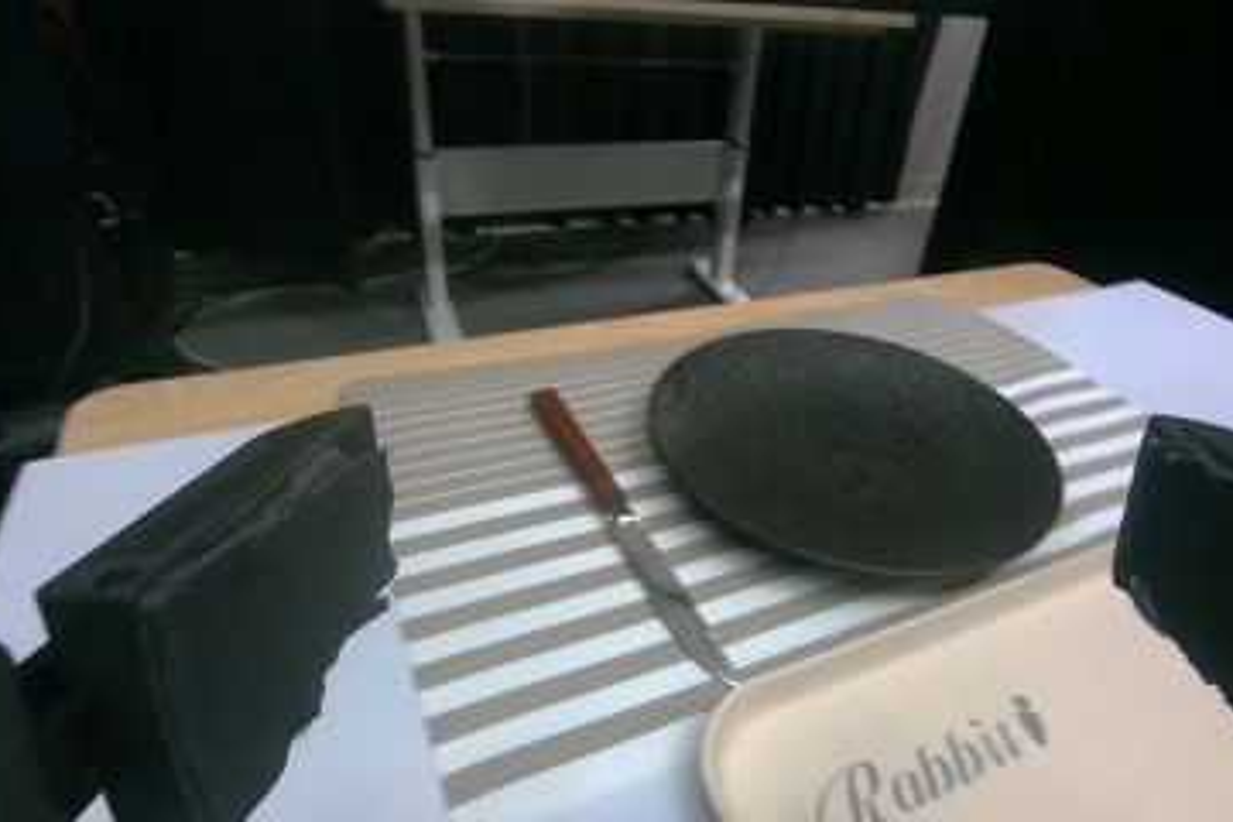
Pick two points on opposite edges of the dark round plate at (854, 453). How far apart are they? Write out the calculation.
Physical size ≈ 20.1 cm
Edge pixels: (650, 401), (1056, 502)
Size in the image = √((1056 − 650)² + (502 − 401)²) = 418 px
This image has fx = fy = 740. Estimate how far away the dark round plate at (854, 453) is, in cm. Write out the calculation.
Depth = focal length × physical size / size in the image = 740 × 20.1 / 418 = 35.6 cm
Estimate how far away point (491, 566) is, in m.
0.310
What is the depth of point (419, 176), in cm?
158.3
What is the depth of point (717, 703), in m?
0.265
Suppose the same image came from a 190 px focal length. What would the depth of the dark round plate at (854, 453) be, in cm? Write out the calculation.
Depth = focal length × physical size / size in the image = 190 × 20.1 / 418 = 9.1 cm
